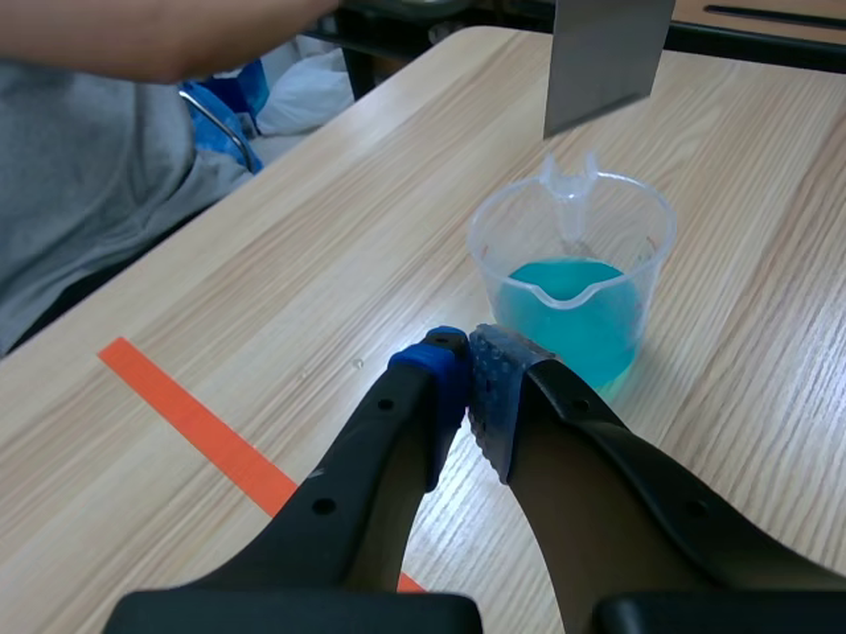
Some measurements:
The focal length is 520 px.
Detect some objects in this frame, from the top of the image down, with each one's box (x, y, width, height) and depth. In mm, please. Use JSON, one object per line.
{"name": "gray metal plate", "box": [545, 0, 129, 139], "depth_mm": 155}
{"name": "white plastic bag", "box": [256, 49, 97, 86], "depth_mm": 1894}
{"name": "clear plastic measuring cup", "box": [468, 155, 207, 239], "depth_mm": 305}
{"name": "orange tape strip", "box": [98, 338, 326, 254], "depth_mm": 283}

